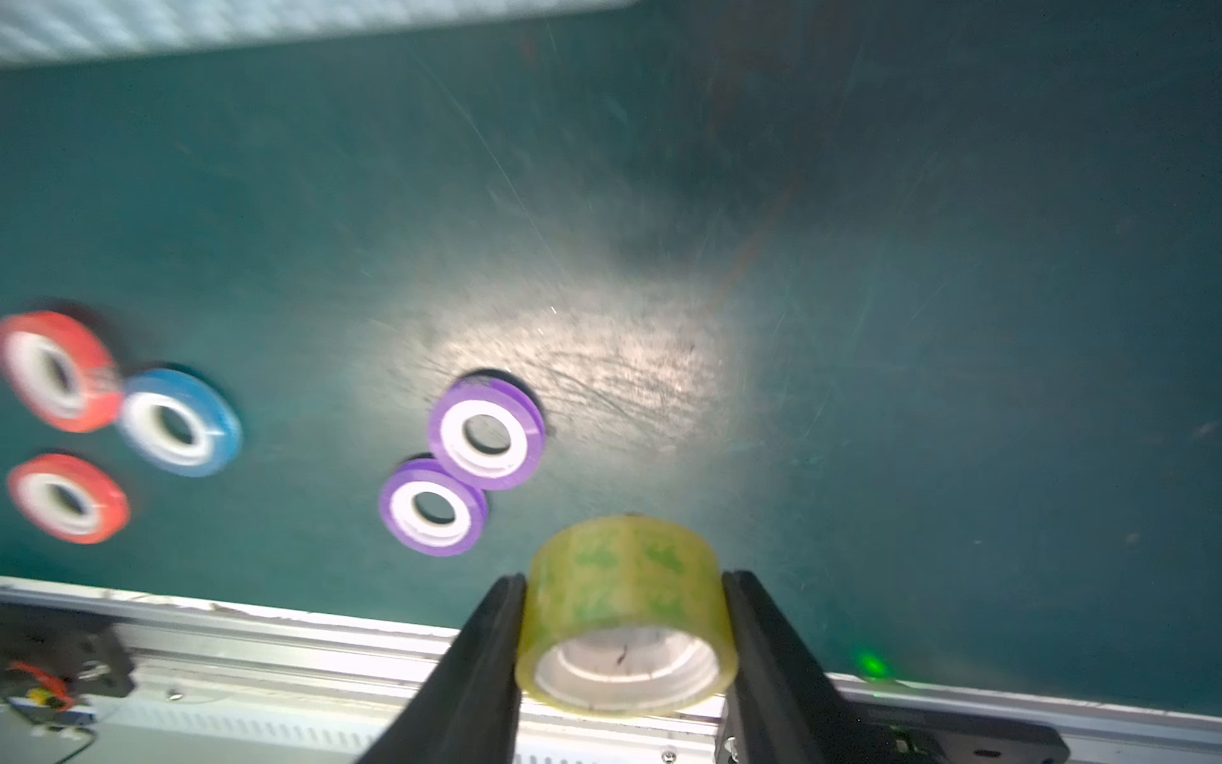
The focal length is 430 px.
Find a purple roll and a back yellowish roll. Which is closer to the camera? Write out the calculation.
Purple roll: at (477, 396), depth ≈ 19.1 cm
Back yellowish roll: at (621, 590), depth ≈ 7.3 cm
Depths: 7.3 < 19.1
Closer to the camera: back yellowish roll
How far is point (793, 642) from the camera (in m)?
0.072
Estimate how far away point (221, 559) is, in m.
0.251
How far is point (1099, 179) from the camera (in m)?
0.149
